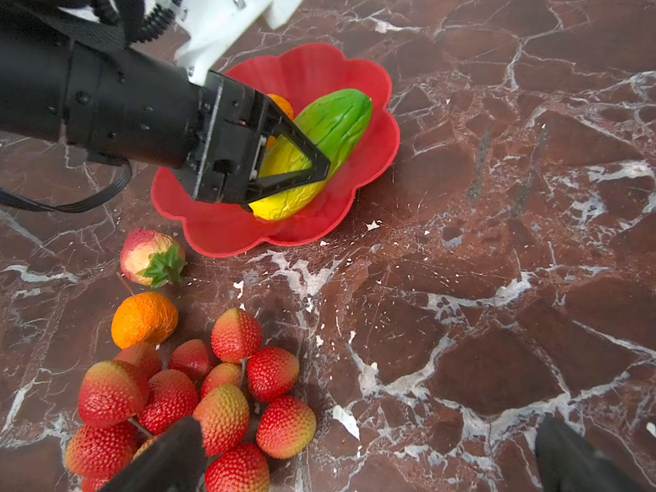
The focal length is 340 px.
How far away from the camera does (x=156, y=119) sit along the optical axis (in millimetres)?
192

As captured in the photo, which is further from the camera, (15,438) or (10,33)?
(15,438)

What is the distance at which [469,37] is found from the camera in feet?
1.301

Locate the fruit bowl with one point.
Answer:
[366,172]

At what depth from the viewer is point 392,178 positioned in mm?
338

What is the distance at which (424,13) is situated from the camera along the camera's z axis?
44.0cm

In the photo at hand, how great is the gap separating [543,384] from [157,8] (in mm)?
320

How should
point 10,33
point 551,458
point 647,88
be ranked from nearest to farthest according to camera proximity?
1. point 551,458
2. point 10,33
3. point 647,88

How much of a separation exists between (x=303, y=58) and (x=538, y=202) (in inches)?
11.55

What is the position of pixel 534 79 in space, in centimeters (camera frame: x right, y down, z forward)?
(22.6, -17.0, 34.1)

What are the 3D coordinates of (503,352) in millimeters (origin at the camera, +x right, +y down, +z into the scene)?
(133, 75, 242)

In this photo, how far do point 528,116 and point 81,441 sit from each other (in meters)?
0.443

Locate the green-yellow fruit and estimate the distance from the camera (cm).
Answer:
(339,117), 26.0 cm

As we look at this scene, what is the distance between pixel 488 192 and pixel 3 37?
321 mm

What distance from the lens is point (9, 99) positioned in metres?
0.162

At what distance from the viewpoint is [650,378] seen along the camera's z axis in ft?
0.677

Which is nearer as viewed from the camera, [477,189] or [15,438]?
[477,189]

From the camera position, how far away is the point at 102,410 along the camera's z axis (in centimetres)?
21.9

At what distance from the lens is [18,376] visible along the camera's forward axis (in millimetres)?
366
